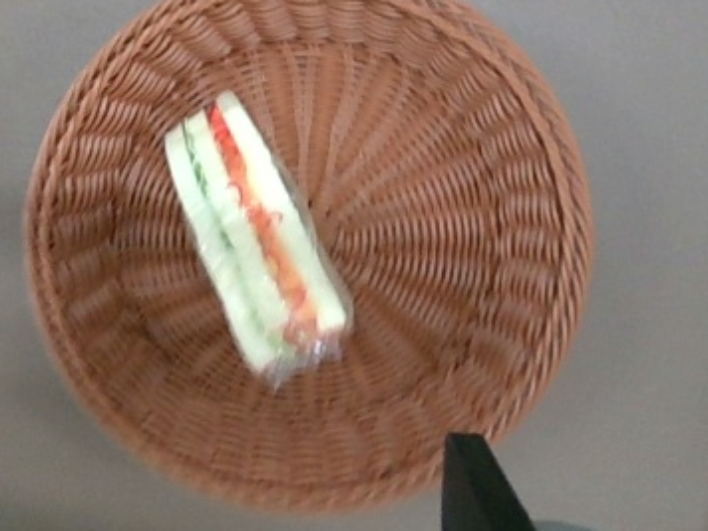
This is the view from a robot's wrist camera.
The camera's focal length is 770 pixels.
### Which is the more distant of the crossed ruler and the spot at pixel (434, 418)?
I can't tell, because I don't see any crossed ruler.

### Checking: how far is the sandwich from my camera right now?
Close to 35.3cm.

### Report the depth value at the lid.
I don't see the lid anywhere in the frame.

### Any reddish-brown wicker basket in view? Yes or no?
Yes.

